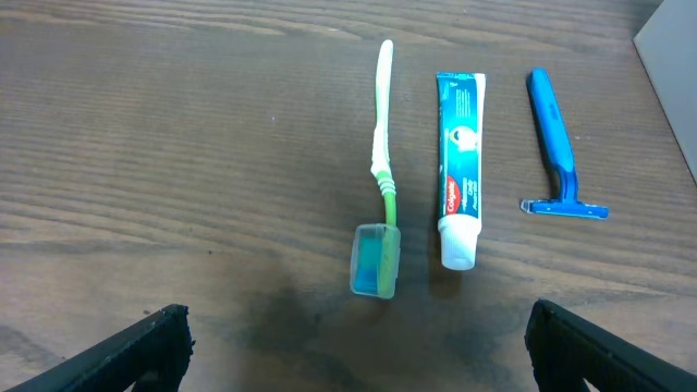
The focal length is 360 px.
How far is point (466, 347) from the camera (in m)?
0.167
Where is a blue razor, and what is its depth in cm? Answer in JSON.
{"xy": [564, 206], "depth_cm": 19.3}
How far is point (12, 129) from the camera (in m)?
0.237
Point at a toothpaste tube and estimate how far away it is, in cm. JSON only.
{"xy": [461, 86], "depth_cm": 23.3}
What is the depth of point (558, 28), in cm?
27.7
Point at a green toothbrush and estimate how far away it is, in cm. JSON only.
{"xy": [376, 243], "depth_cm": 18.0}
